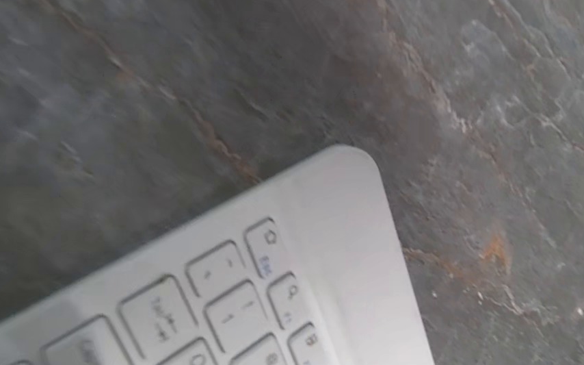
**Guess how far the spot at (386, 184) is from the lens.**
14.6 centimeters

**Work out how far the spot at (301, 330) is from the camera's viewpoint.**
13.6 centimeters

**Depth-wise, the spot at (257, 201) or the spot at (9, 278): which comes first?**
the spot at (9, 278)

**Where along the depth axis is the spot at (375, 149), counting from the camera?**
14.3 centimeters

